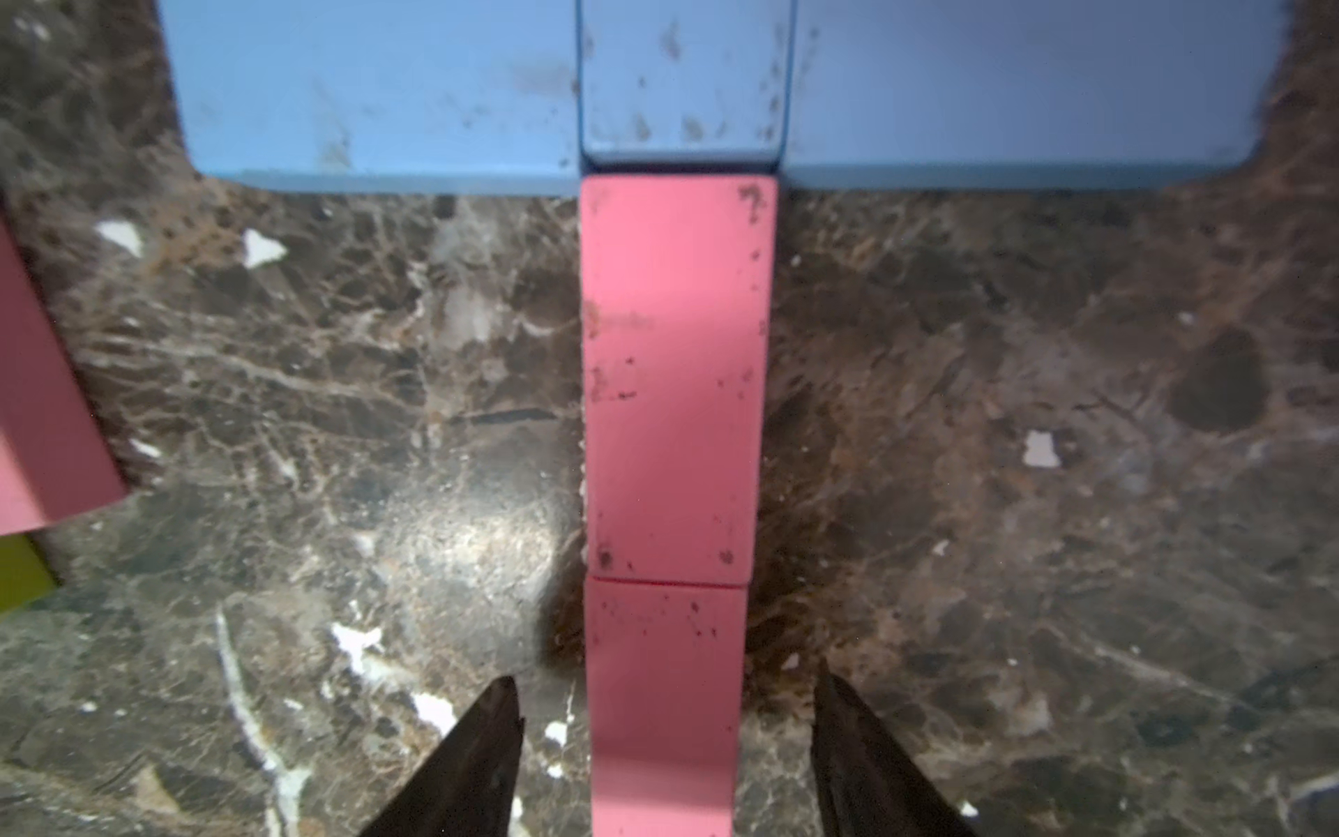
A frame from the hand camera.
### Before I do anything, I need to know how wide the pink block at x=676, y=236 is.
[a] 1.6 cm
[b] 2.8 cm
b

